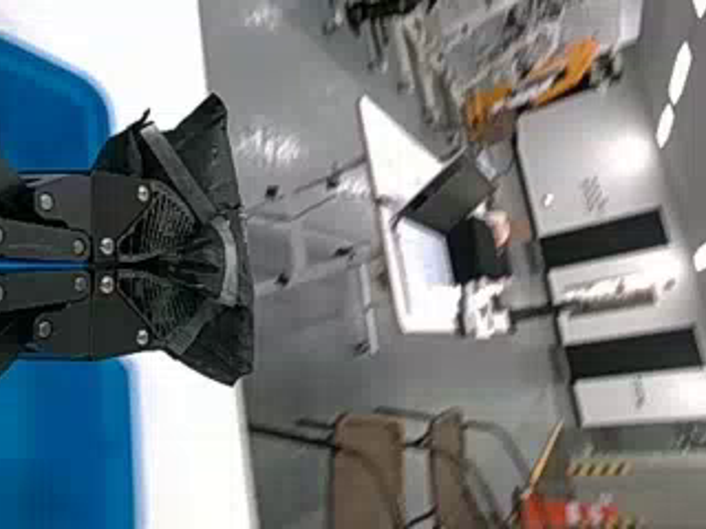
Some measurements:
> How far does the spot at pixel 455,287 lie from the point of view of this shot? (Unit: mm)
Its depth is about 1465 millimetres.
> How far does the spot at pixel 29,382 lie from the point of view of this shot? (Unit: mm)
Its depth is about 322 millimetres.
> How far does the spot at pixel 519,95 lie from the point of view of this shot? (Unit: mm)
Its depth is about 5639 millimetres.
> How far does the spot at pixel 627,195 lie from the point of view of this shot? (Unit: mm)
Its depth is about 9050 millimetres.
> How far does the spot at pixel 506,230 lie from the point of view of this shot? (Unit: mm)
Its depth is about 1986 millimetres.
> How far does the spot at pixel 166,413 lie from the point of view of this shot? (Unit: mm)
Its depth is about 420 millimetres.
